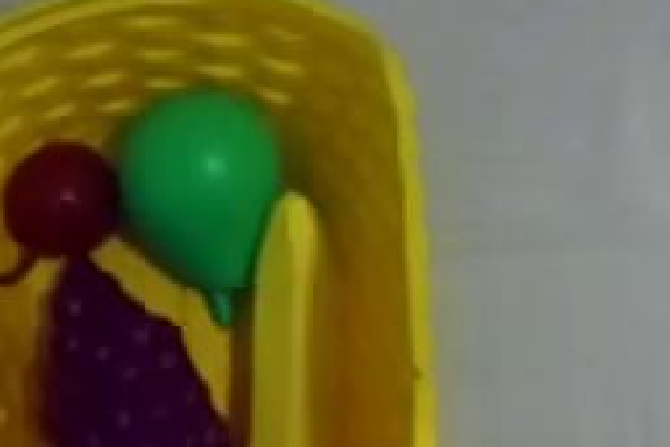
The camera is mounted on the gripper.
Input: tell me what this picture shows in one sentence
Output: a yellow basket on a pale grey surface holds a shiny green pear-shaped item, a small round dark red one, a bumpy purple one and a long yellow one.
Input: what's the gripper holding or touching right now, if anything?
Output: no gripper can be seen in the picture, and nothing appears to be held.
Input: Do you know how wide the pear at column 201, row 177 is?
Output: 6.4 centimetres
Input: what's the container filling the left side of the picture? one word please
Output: basket
